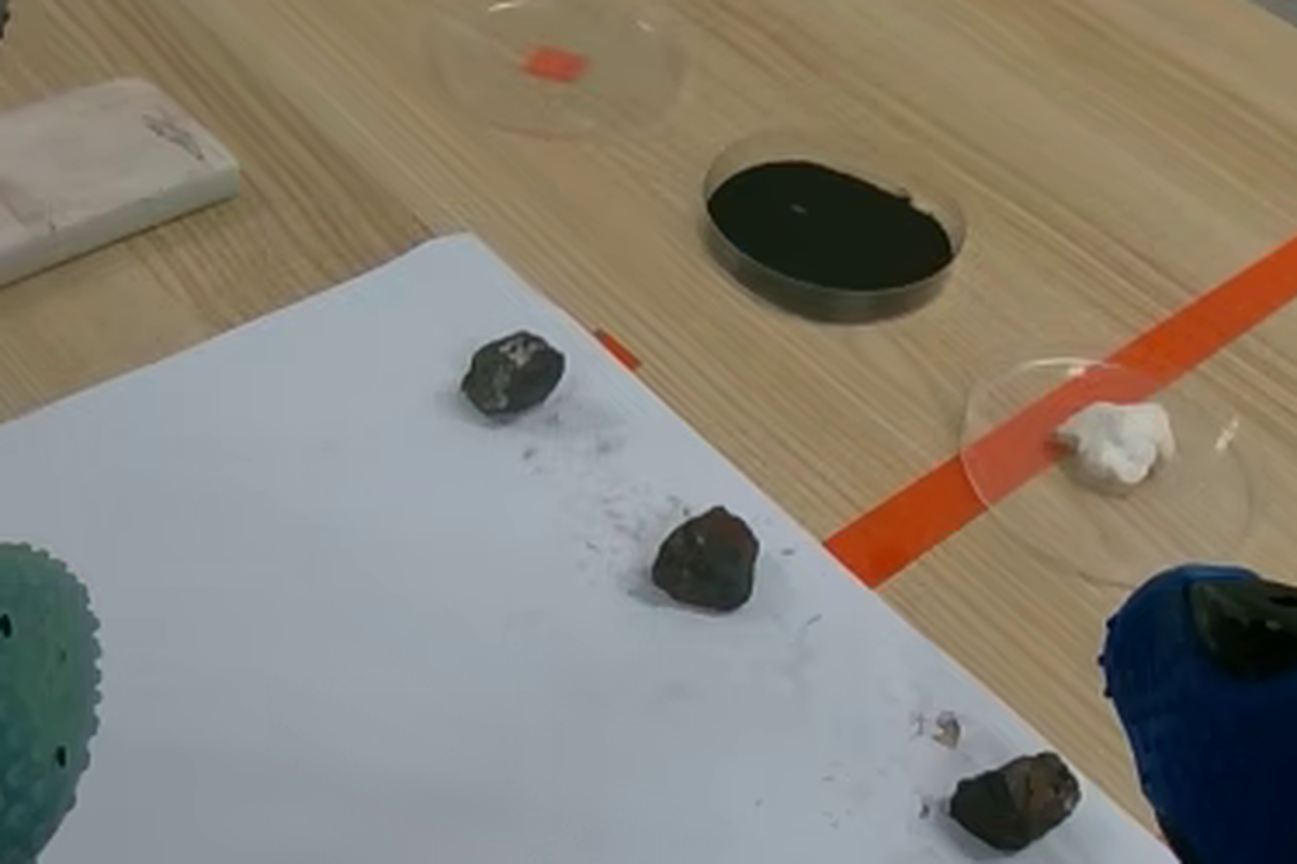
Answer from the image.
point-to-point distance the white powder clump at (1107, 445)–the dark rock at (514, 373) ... 7 inches.
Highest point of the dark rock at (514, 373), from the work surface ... 1 inch.
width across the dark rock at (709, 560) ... 1 inch.
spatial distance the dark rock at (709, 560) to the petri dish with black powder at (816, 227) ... 6 inches.
